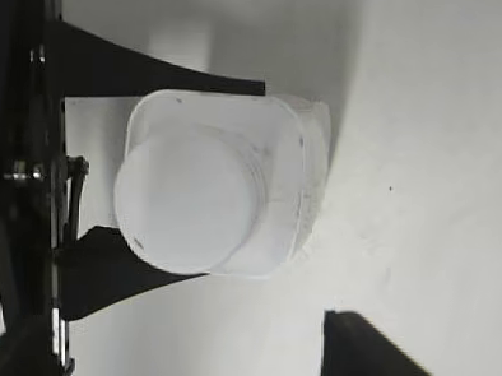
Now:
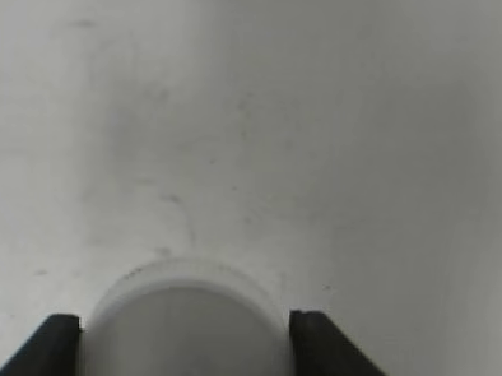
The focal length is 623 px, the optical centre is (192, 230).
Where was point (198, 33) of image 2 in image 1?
out of view
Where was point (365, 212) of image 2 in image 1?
out of view
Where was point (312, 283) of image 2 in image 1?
out of view
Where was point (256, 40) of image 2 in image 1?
out of view
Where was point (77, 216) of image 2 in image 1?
out of view
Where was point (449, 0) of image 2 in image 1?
out of view
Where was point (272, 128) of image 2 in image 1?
out of view
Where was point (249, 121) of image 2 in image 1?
out of view
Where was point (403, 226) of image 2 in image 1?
out of view
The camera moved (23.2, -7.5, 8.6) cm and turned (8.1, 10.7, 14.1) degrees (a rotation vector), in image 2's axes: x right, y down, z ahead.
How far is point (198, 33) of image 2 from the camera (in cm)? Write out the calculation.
Match in image 1: out of view, so can't triangulate
Depth by eye ≈ 15.7 cm
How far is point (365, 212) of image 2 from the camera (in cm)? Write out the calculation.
Match in image 1: out of view, so can't triangulate
Depth by eye ≈ 16.3 cm
